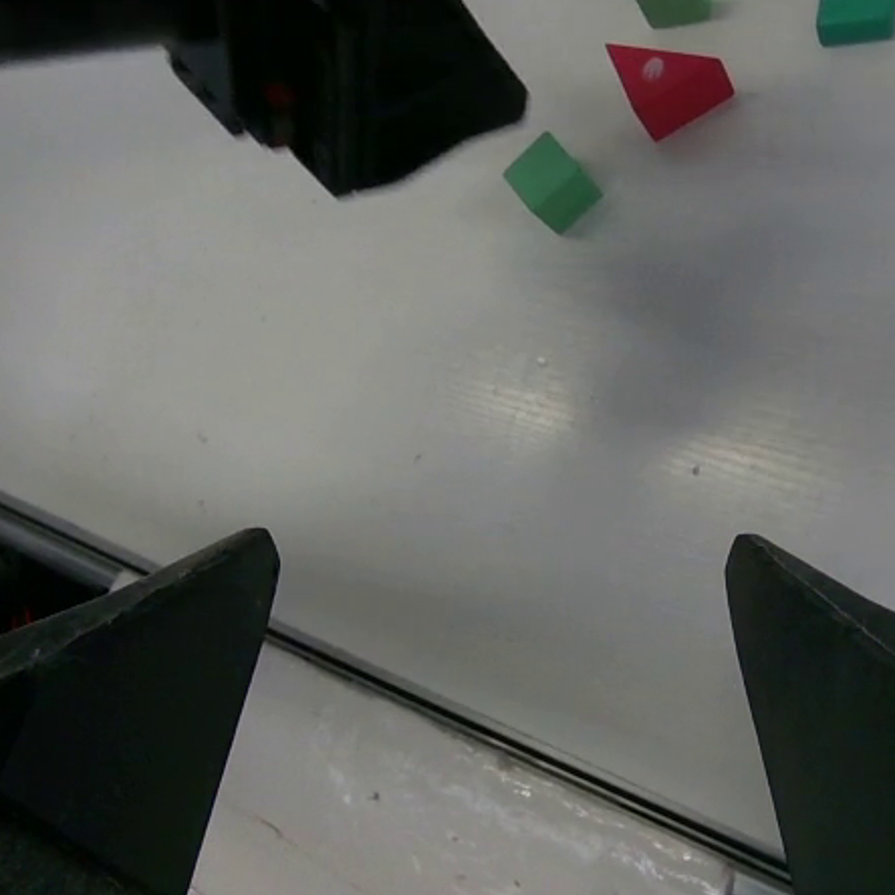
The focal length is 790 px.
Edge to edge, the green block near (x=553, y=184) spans 4.0 cm.
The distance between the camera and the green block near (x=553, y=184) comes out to 36.3 cm.
